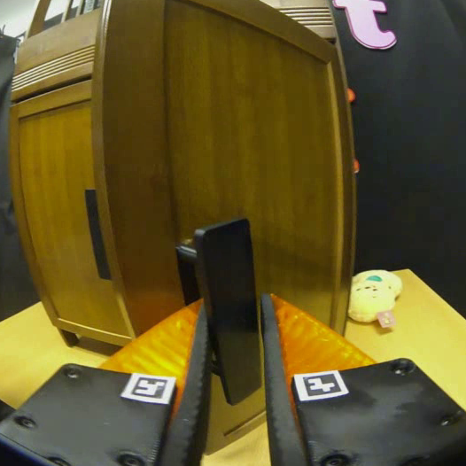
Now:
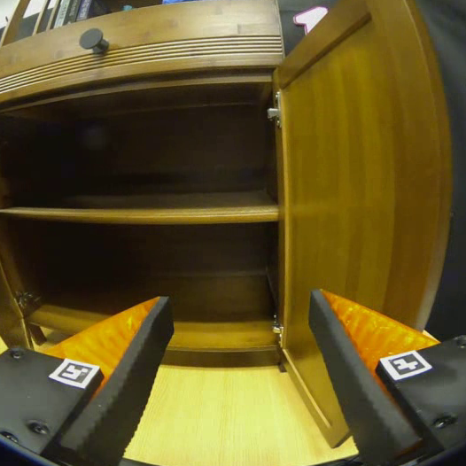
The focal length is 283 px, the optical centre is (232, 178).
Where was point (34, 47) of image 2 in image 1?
[60, 35]
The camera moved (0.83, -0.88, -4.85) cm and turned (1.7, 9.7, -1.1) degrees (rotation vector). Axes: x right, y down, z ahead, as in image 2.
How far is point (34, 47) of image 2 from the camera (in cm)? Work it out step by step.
In image 1: (60, 35)
Lens distortion: too large to triangulate
Depth by eye ≈ 37.9 cm
